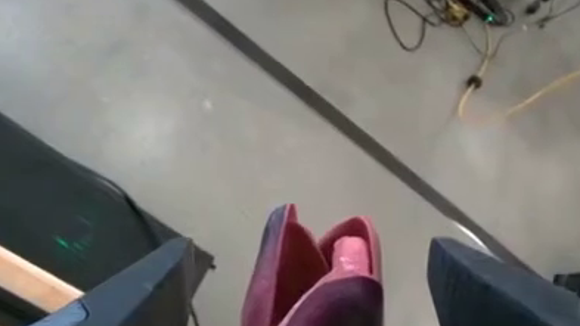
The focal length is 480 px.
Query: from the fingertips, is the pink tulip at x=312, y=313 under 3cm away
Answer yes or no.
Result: yes
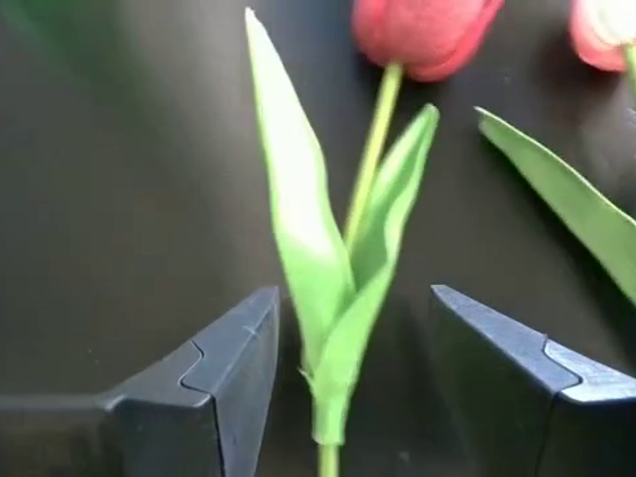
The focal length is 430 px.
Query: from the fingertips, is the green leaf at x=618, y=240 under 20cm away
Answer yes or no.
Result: yes
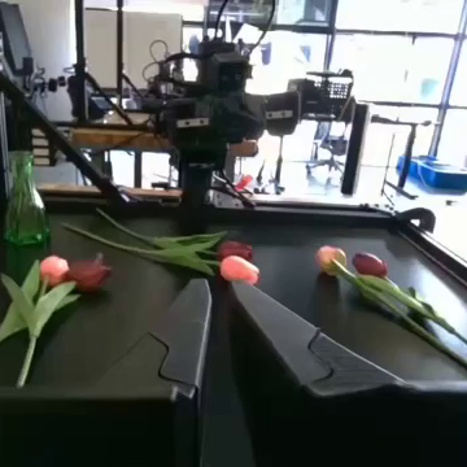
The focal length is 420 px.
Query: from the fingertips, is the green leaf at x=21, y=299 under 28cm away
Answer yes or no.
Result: no
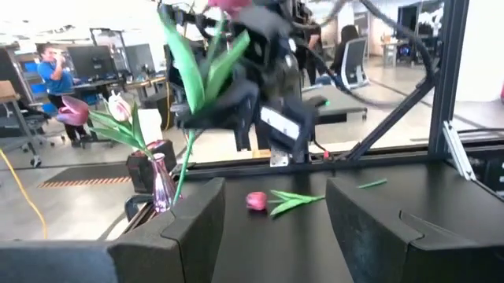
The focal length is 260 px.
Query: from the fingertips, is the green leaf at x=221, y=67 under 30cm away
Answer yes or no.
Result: yes
